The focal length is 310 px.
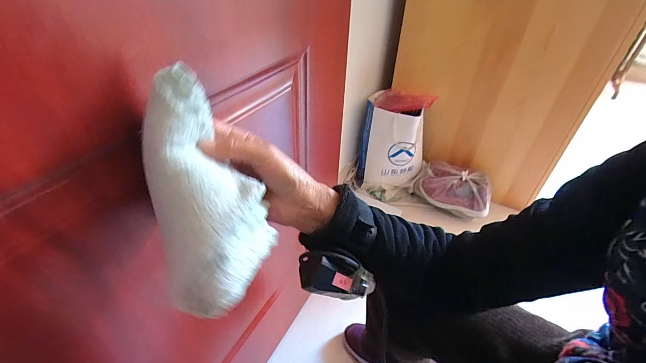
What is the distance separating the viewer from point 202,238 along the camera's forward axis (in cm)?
22.1

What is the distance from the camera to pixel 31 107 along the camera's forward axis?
0.197m

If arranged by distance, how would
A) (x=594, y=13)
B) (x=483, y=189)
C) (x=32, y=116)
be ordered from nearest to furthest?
(x=32, y=116) → (x=594, y=13) → (x=483, y=189)

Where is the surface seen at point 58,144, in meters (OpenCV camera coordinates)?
(-0.185, -0.026, 0.218)

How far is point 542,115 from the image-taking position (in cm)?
105.0

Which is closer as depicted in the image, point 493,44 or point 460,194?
point 493,44

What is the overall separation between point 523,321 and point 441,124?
0.875m

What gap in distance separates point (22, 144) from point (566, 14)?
3.670 feet

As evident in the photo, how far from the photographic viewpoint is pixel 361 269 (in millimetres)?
317

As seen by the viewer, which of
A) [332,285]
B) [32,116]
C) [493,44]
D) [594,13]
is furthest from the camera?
[493,44]

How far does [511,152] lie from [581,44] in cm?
38.7

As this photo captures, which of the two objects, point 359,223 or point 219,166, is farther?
point 359,223

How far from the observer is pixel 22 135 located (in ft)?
0.652

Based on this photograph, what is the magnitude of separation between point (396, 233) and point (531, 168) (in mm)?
1070

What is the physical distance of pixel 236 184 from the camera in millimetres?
250

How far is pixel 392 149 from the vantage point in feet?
3.690

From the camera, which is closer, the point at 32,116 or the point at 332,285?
the point at 32,116

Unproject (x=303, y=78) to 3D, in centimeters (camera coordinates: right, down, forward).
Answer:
(-3.1, -16.5, 49.9)

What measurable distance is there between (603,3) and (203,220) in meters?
1.088

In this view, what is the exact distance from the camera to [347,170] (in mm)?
1288

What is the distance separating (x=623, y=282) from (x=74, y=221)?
39.5 centimetres

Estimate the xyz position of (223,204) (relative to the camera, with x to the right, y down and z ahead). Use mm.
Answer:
(-74, 17, 232)

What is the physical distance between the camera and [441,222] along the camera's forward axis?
1.195 metres
